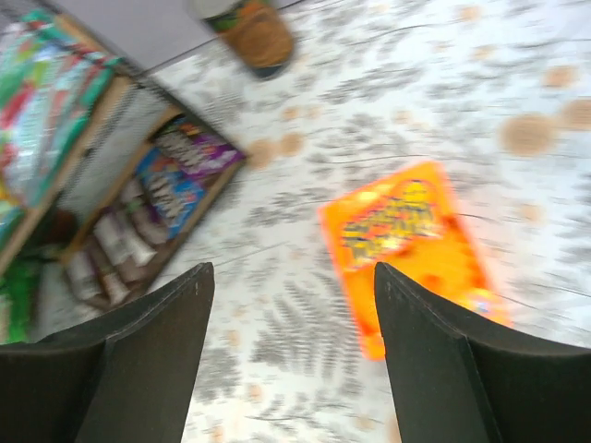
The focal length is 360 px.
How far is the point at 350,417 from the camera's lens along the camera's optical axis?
313 millimetres

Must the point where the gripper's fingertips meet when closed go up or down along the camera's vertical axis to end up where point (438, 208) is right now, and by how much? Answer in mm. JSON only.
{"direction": "up", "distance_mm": 33}

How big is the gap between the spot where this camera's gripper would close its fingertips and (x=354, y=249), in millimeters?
160

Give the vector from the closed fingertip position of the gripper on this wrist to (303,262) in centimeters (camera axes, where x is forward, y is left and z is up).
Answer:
(21.4, -0.9, -1.8)

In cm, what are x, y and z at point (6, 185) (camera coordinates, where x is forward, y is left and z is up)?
(27.9, 22.5, 3.1)

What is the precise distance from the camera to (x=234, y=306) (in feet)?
1.270

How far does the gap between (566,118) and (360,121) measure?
17.4cm

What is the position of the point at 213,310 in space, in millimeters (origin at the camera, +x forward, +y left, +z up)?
(397, 90, -93)

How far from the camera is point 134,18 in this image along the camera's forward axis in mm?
473

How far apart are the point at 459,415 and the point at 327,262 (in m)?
0.280

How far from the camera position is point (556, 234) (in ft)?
0.908

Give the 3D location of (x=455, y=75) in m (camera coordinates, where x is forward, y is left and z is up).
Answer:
(0.337, -0.150, 0.141)

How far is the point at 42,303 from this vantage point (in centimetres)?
53.0

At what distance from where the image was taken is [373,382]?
31.1 cm

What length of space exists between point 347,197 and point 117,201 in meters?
0.310

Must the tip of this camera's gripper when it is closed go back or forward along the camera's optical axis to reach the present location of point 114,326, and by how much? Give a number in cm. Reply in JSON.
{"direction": "back", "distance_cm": 6.7}

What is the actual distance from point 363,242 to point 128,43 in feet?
1.491

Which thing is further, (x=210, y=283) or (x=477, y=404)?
(x=210, y=283)

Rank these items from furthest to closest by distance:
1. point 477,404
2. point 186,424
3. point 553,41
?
1. point 186,424
2. point 553,41
3. point 477,404

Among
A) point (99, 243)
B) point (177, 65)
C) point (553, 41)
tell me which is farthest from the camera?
point (177, 65)

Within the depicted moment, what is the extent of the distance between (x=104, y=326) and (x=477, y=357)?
0.078 m

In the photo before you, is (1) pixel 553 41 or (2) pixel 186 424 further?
(2) pixel 186 424

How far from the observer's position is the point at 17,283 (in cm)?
50.4

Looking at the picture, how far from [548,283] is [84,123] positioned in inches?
14.72

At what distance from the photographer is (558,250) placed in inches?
10.80

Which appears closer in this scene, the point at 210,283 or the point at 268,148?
the point at 210,283

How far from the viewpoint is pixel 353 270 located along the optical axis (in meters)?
0.298
